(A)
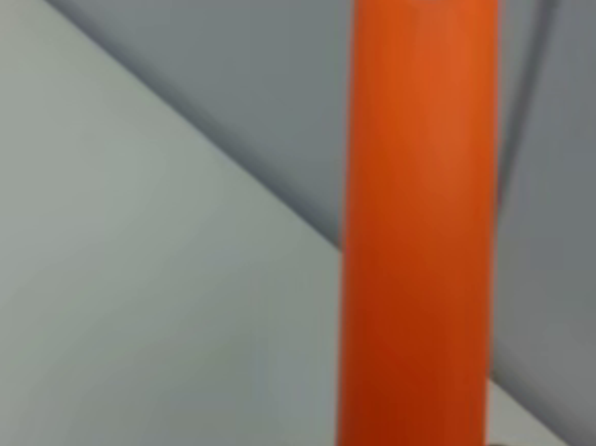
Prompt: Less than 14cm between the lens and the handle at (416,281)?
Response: Yes.

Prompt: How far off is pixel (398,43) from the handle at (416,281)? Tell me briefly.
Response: 2.1cm

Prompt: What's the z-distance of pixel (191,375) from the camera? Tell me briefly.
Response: That's 32.8cm.

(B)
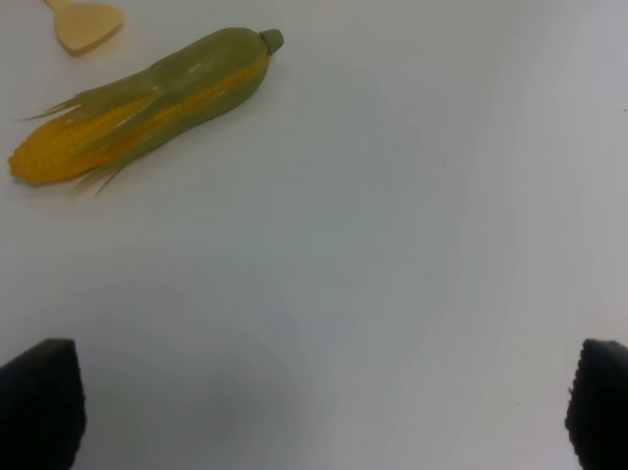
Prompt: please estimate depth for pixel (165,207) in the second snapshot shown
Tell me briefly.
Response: I'd say 40.4cm.

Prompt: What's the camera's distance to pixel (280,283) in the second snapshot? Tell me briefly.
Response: It's about 38.1cm away.

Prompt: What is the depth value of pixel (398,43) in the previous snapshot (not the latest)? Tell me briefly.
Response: Its depth is about 11.1cm.

